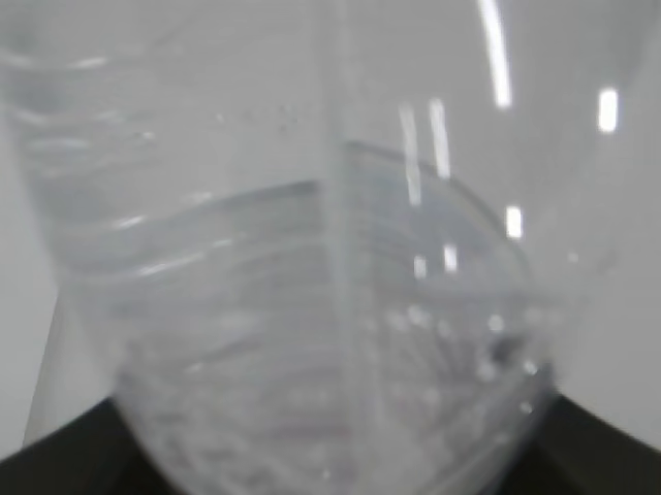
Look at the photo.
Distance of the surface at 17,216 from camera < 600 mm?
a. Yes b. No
a

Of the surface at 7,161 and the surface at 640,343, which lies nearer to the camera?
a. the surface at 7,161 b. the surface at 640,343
b

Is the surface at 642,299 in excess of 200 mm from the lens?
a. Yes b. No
a

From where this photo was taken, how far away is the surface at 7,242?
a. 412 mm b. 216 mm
a

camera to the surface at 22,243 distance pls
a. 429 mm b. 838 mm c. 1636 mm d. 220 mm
a

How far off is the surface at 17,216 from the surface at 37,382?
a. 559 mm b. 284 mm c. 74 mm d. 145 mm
d

